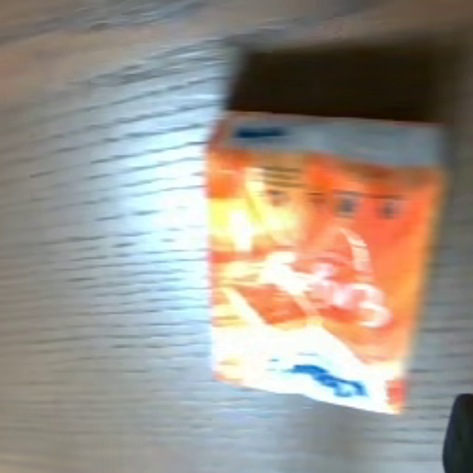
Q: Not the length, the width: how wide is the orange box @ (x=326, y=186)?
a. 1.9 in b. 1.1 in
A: a. 1.9 in
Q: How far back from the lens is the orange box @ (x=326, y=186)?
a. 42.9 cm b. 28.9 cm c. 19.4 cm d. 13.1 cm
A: d. 13.1 cm
